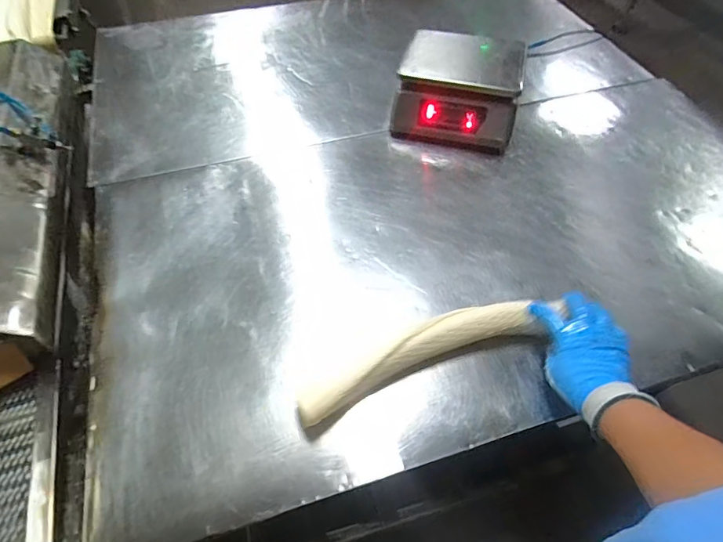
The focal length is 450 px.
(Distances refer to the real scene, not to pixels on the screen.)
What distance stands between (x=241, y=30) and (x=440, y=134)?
0.611 metres

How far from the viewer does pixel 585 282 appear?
0.665 meters

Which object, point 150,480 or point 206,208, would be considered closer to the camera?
point 150,480

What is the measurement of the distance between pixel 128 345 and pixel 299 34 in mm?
854

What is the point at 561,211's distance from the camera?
0.748 meters

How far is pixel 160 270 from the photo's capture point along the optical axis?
2.218 feet

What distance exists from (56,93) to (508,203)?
0.815 m

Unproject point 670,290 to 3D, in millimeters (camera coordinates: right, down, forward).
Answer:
(443, 29, 648)

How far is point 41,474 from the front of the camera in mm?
491

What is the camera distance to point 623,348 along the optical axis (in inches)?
20.75

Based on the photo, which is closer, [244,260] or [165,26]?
[244,260]

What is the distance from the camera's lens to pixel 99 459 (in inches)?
20.32

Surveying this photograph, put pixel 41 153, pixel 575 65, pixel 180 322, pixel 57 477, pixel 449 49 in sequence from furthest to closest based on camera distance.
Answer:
1. pixel 575 65
2. pixel 449 49
3. pixel 41 153
4. pixel 180 322
5. pixel 57 477

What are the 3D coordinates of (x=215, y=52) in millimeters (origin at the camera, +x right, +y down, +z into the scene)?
(-340, -510, 1048)

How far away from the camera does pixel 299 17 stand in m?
1.139

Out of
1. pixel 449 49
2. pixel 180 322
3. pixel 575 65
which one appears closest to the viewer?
pixel 180 322

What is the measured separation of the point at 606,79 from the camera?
1.018m

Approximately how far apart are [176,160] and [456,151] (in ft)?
1.714

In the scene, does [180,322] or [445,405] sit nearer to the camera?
[445,405]

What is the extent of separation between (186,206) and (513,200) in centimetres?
55.4

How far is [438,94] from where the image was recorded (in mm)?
808

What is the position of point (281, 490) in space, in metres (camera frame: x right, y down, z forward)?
(-0.089, 0.244, 0.501)

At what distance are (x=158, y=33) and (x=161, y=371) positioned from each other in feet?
2.909
